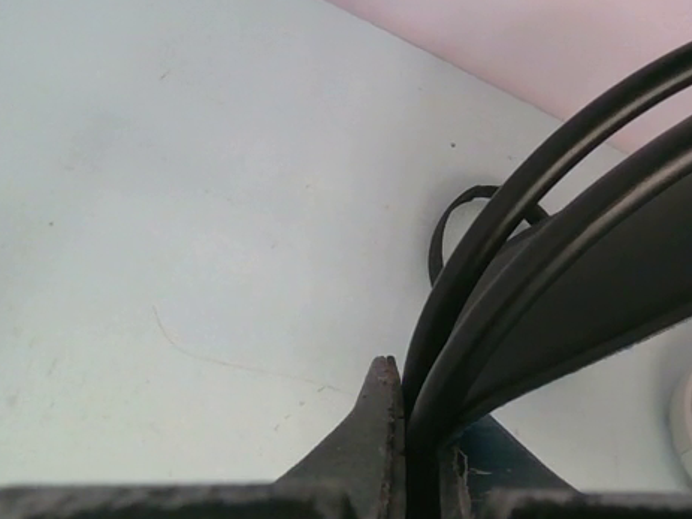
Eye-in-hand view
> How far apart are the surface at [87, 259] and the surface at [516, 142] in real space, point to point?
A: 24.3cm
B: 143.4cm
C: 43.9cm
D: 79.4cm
C
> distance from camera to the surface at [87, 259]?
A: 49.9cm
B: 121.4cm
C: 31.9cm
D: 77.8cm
A
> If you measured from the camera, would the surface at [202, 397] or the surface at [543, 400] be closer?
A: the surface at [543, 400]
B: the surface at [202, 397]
B
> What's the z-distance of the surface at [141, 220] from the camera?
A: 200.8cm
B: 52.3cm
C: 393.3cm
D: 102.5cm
B
